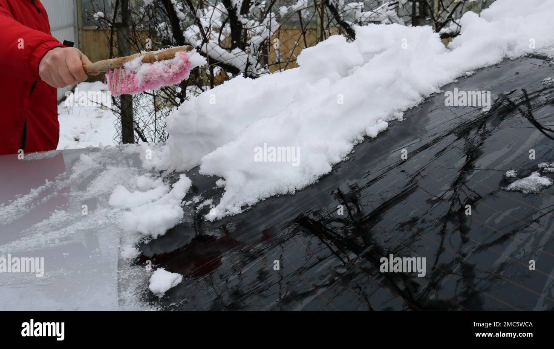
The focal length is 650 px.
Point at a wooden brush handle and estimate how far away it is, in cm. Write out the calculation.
Position in the image: (125, 59)
Opposite edges: (83, 68), (191, 48)
Apparent span = sqrt((191 - 83)^2 + (68 - 48)^2) = 110 px
Real span ≈ 23.0 cm
Distance from the camera = focal length * real span / apparent span = 650 * 23.0 / 110 = 135.9 cm
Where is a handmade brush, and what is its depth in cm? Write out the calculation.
Position in the image: (144, 70)
Opposite edges: (86, 71), (190, 64)
Apparent span = sqrt((190 - 86)^2 + (71 - 64)^2) = 104 px
Real span ≈ 22.0 cm
Distance from the camera = focal length * real span / apparent span = 650 * 22.0 / 104 = 137.5 cm
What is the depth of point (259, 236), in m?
1.21
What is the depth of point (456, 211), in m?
1.11
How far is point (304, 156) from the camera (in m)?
1.32
